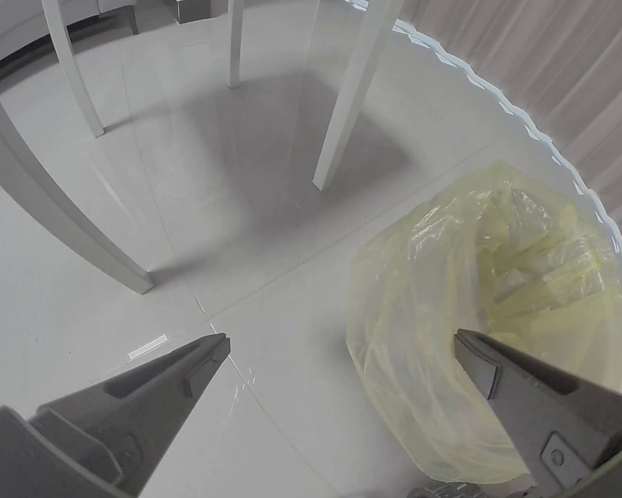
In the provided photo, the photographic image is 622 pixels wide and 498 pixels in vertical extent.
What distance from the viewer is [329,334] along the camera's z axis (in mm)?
341

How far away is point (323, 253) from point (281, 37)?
0.833m

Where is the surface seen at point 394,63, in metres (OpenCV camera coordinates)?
(0.324, -0.733, 0.764)

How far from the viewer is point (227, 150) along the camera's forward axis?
437mm

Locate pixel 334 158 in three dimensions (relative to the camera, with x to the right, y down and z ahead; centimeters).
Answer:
(3.5, -14.0, 35.9)

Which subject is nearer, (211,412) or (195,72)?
(211,412)

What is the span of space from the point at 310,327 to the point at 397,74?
35.17 inches

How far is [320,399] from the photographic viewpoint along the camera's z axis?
0.995 ft

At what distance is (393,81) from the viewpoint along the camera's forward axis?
68.7 centimetres

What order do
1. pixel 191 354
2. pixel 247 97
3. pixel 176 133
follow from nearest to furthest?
pixel 191 354
pixel 176 133
pixel 247 97

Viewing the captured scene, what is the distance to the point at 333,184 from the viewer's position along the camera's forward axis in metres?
0.446

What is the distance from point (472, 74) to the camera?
3.016ft

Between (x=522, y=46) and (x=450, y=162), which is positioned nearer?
(x=450, y=162)

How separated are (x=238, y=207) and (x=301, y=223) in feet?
0.354

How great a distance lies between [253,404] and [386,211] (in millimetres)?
380

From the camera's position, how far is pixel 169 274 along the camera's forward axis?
0.333 m

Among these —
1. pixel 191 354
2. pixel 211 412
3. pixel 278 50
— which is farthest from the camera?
pixel 278 50

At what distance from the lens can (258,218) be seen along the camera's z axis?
39.2 centimetres

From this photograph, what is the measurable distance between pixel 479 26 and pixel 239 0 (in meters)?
1.259

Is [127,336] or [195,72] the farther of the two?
[195,72]

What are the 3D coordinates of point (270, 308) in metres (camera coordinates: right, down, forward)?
(-0.057, 0.084, 0.341)

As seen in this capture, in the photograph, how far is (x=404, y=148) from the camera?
0.532m

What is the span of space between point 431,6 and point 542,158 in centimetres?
103.6
